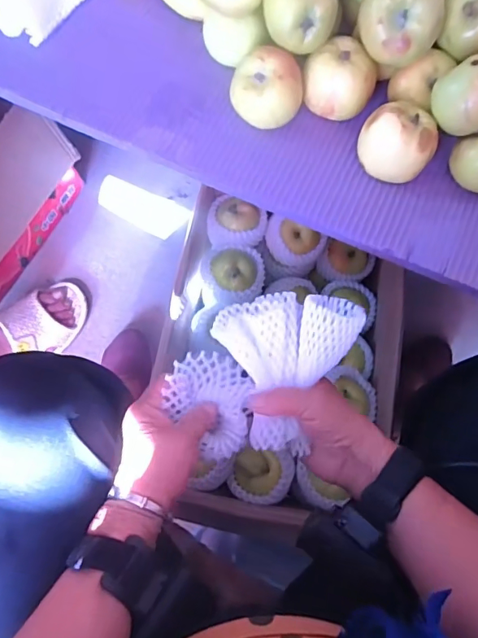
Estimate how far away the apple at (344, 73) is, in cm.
42.1
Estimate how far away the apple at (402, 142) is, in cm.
40.4
